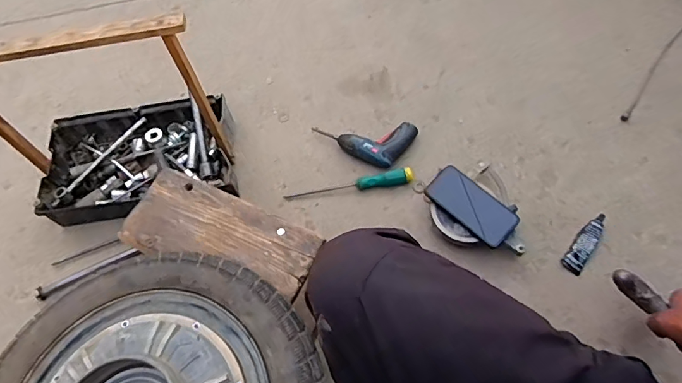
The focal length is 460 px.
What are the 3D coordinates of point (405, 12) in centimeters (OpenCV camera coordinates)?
(15.7, -43.8, 111.3)

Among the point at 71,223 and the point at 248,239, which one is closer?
the point at 248,239

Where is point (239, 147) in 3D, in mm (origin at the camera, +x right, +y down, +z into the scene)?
(-217, -95, 978)

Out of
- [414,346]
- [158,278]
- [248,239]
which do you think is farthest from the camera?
[248,239]

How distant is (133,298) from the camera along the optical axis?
51.7 centimetres

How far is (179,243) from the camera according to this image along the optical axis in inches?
23.59

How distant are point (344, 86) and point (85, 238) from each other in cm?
62.4

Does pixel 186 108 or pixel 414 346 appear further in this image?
pixel 186 108

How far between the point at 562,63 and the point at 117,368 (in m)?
1.00

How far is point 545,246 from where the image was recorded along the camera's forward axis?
2.690ft

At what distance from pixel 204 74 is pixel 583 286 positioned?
2.924ft

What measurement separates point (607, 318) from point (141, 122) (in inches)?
37.24

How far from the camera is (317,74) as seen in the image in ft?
3.50

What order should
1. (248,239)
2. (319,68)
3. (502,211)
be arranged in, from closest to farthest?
(248,239) < (502,211) < (319,68)

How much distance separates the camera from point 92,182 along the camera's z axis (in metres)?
0.93

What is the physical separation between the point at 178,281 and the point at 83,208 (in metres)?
0.48

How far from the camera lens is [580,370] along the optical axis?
17.37 inches

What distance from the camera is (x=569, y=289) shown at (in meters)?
0.78

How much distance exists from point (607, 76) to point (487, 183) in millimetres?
378

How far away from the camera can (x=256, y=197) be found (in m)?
0.92

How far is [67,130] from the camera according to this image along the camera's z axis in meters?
0.97

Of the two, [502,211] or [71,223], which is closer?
[502,211]

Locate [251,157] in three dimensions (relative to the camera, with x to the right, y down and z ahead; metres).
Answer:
(-0.188, -0.072, 0.968)
